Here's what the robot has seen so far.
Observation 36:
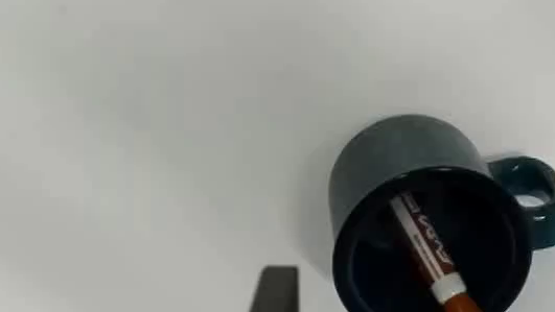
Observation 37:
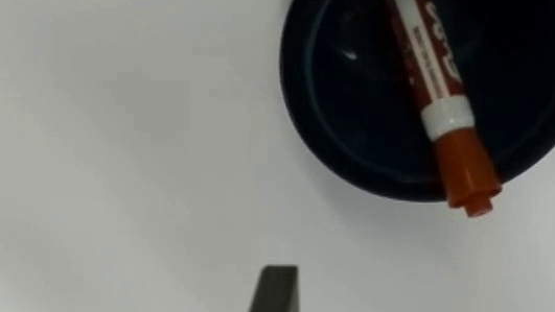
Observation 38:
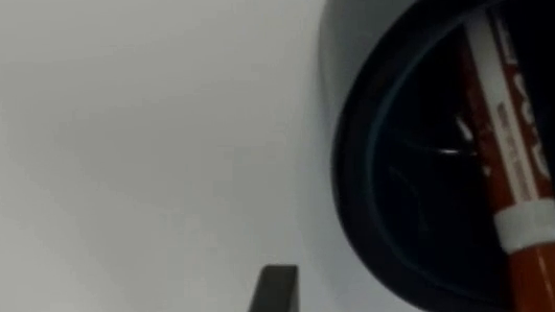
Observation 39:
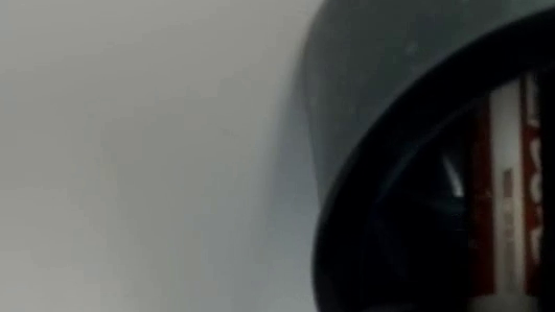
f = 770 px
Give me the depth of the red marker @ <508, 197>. Looks like 15.5cm.
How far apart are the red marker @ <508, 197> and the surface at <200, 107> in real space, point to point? 9.9cm
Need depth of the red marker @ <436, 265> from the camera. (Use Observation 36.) Close to 38.9cm.
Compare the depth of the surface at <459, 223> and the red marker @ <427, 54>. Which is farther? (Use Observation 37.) The surface at <459, 223>, it's more distant.
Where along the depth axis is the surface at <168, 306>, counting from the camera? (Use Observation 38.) Its depth is about 30.5cm.
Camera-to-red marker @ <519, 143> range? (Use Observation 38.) Close to 19.5cm.
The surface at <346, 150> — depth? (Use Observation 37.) I'd say 25.4cm.
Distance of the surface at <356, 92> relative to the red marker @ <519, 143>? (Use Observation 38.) About 5.2cm apart.
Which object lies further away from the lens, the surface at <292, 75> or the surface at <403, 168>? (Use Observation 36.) It would be the surface at <292, 75>.
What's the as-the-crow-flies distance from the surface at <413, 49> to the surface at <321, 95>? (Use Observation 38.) Close to 10.0cm.
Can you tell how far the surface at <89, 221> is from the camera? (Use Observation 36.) About 46.9cm from the camera.
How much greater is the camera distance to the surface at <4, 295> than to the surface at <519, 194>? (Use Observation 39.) 9.7cm behind.
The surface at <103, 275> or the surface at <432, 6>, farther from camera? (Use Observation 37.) Probably the surface at <103, 275>.
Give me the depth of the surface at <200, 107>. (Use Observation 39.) The surface at <200, 107> sits about 22.3cm away.
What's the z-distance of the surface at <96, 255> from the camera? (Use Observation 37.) Maybe 38.1cm.
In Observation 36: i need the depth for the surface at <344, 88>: 43.4cm or so.
